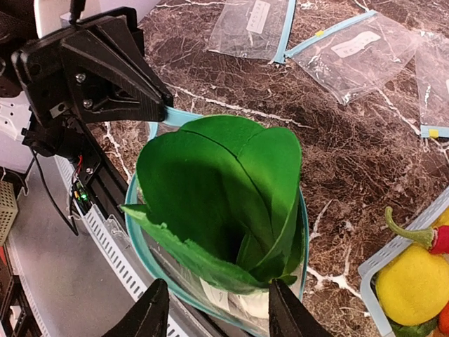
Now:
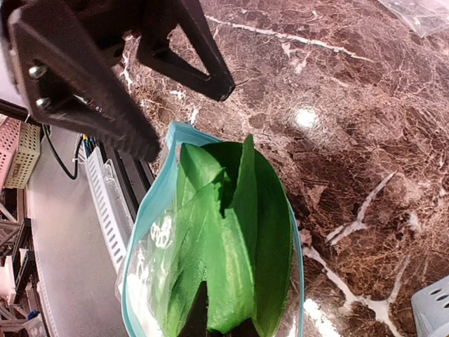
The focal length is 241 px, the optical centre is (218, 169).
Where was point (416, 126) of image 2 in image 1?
[343, 169]
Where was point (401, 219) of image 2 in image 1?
[340, 226]
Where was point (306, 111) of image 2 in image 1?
hidden
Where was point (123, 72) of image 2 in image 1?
[107, 135]
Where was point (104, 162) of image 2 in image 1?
[106, 217]
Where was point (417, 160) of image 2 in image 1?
[345, 189]
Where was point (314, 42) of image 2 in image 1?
[271, 116]
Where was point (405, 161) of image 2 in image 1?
[337, 191]
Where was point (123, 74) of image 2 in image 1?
[106, 137]
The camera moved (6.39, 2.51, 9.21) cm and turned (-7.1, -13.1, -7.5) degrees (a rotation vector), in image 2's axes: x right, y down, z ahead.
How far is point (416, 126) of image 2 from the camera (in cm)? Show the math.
Match in image 1: (343, 169)
Lens distortion: too large to triangulate
Depth by eye ≈ 13.6 cm
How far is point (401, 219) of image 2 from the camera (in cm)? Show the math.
Match in image 1: (340, 226)
Lens distortion: too large to triangulate
Depth by eye ≈ 13.2 cm
